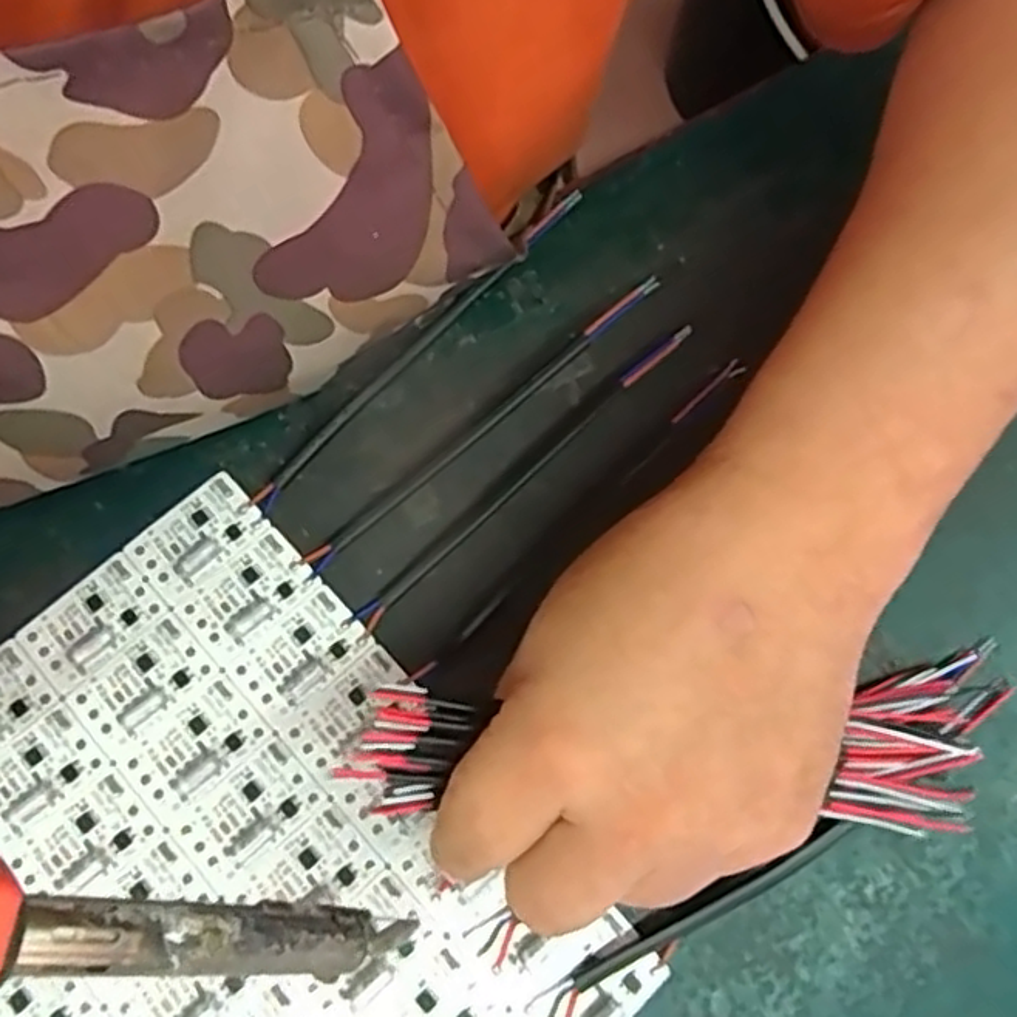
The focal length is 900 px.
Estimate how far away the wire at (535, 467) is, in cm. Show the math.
Opposite edges: (363, 621), (682, 326)
Actual size ≈ 13.9 cm
Apparent size = √((682 − 363)² + (621 − 326)²) = 434 px
Depth = focal length × actual size ÷ apparent size = 900 × 13.9 ÷ 434 = 28.8 cm
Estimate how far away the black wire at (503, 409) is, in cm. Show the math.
Opposite edges: (310, 565), (658, 281)
Actual size ≈ 14.4 cm
Apparent size = √((658 − 310)² + (565 − 281)²) = 449 px
Depth = focal length × actual size ÷ apparent size = 900 × 14.4 ÷ 449 = 28.9 cm
